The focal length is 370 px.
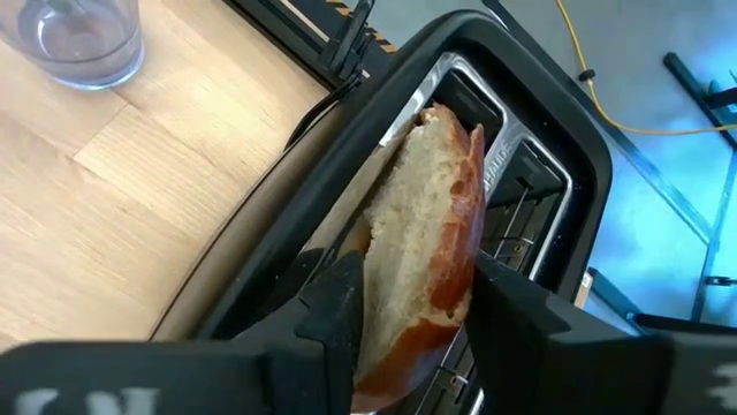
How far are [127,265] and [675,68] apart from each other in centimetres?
276.8

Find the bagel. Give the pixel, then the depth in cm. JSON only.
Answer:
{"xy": [423, 231], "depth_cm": 8.3}

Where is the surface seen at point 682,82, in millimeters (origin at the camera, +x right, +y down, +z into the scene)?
(1803, -714, 2109)

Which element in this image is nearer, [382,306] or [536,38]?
[382,306]

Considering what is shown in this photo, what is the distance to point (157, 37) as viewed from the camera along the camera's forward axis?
0.809 feet

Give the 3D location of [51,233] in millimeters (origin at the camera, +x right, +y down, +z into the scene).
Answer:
(-183, 15, 212)

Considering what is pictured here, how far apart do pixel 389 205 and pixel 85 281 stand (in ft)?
0.689

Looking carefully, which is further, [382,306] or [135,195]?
[135,195]

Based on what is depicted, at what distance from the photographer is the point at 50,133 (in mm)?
218

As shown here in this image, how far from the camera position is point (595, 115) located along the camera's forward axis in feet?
5.895

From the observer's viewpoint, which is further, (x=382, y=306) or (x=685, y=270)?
(x=685, y=270)

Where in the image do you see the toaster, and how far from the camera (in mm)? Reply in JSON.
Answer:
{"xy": [344, 208], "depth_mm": 118}

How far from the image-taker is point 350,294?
7.6 cm

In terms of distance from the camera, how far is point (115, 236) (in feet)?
0.734

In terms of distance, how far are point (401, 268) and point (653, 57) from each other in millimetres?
2649

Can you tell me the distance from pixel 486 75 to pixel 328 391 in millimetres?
137

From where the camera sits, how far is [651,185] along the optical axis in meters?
1.934

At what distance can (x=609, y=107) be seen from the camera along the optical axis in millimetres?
1843

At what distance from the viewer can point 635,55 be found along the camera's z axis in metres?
1.976
